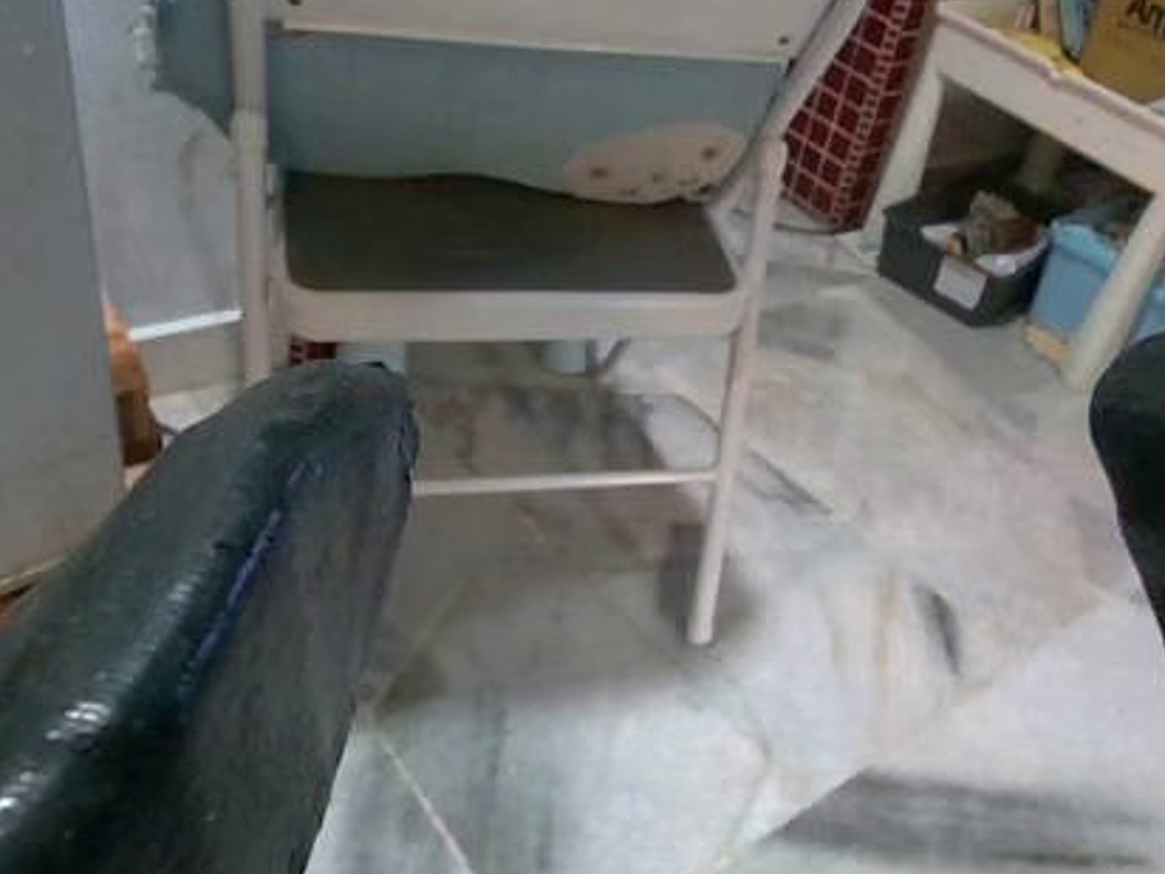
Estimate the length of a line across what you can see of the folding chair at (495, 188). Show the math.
Real span ≈ 45.5 cm
Edges: (210, 120), (768, 255)
Span in the image = sqrt((768 - 210)^2 + (255 - 120)^2) = 574 px
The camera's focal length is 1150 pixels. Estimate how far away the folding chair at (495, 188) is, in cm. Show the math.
Depth = focal length * real span / span in the image = 1150 * 45.5 / 574 = 91.2 cm
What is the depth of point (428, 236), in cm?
91.3
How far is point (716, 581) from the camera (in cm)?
111.1
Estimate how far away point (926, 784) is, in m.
1.06
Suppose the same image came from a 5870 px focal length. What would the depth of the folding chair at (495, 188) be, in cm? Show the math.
Depth = focal length * real span / span in the image = 5870 * 45.5 / 574 = 465.3 cm
